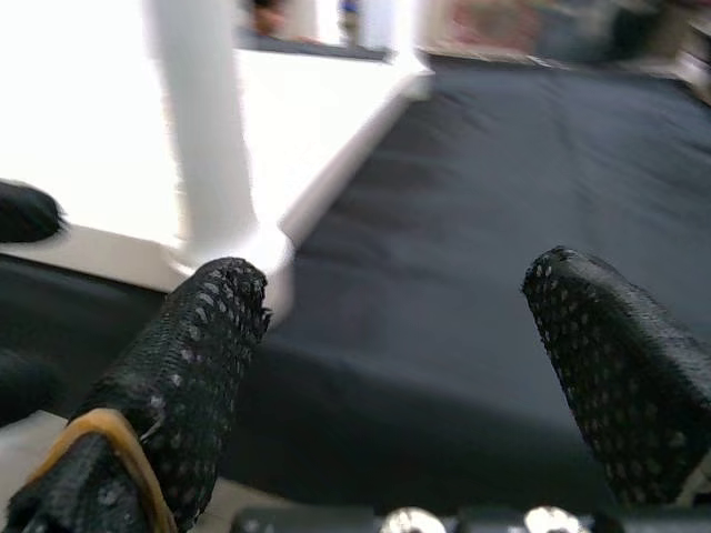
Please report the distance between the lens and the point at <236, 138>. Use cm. Approximately 19.3 cm.
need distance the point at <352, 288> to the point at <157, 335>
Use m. About 0.226 m apart.
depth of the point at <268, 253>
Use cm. I'd say 22.6 cm.
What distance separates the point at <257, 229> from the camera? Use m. The point at <257, 229> sits about 0.223 m away.
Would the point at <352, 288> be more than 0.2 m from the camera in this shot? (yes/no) Yes.
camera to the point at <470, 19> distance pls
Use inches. Its depth is about 36.9 in.
